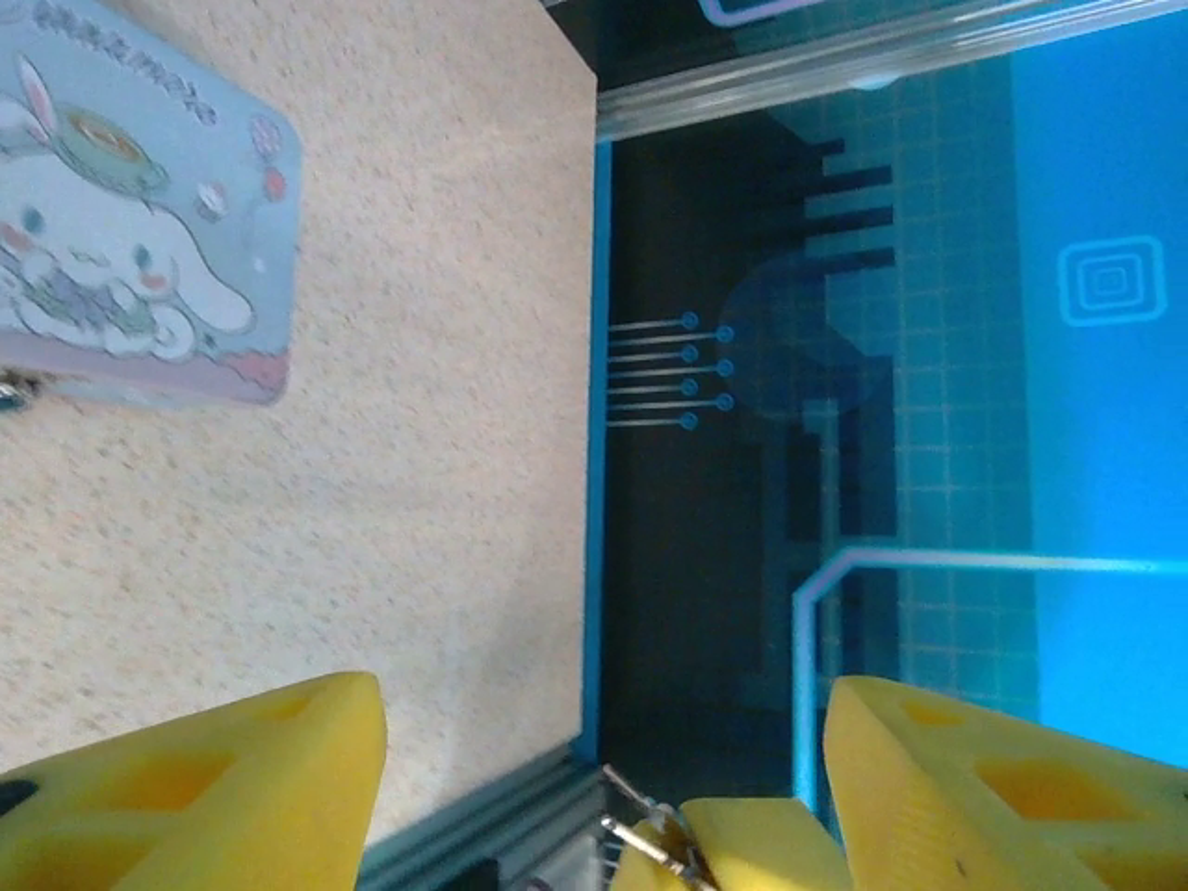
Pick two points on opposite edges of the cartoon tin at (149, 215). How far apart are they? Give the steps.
Physical size ≈ 13.2 cm
Edges: (149, 36), (149, 400)
Apparent size = 400 - 36 = 364 px
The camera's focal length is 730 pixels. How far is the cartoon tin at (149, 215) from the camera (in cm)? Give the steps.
Depth = focal length * physical size / apparent size = 730 * 13.2 / 364 = 26.5 cm
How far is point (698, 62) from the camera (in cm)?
77.4
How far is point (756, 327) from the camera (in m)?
0.761
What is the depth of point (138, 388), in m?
0.259
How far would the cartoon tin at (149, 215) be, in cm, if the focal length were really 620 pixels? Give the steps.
Depth = focal length * physical size / apparent size = 620 * 13.2 / 364 = 22.5 cm
